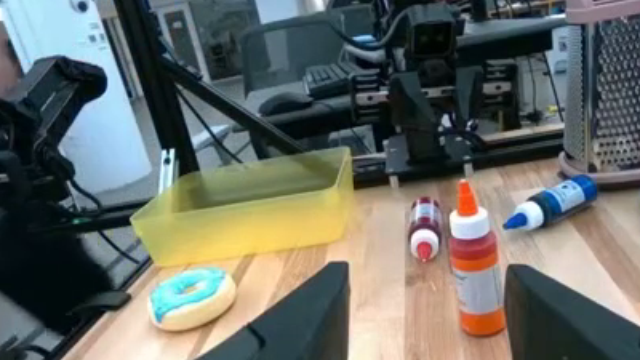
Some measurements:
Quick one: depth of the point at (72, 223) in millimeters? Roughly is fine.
874 mm.
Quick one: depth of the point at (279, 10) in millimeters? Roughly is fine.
4560 mm.
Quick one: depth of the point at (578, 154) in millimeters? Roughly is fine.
578 mm.
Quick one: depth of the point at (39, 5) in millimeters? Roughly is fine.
4447 mm.
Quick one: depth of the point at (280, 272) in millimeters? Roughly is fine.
563 mm.
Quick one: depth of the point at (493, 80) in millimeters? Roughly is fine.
562 mm.
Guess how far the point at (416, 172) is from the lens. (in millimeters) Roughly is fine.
734 mm.
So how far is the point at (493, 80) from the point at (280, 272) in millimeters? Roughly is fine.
314 mm.
